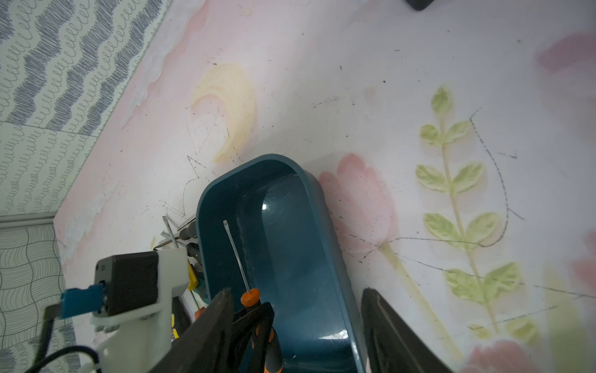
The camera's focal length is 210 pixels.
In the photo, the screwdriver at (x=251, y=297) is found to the left of the gripper.
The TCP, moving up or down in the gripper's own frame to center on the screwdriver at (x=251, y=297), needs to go 11.0 centimetres down.
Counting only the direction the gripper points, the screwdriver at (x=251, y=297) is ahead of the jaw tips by 8.4 centimetres.
